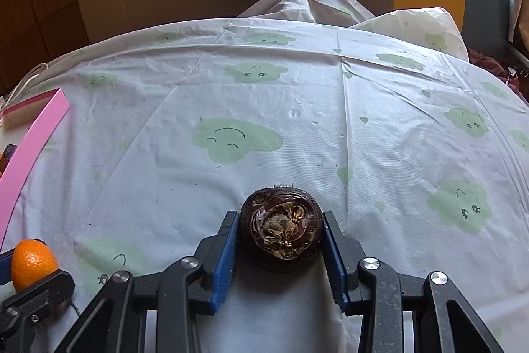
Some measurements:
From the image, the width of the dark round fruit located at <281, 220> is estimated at 3.9 cm.
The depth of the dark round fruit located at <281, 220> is 10.4 cm.
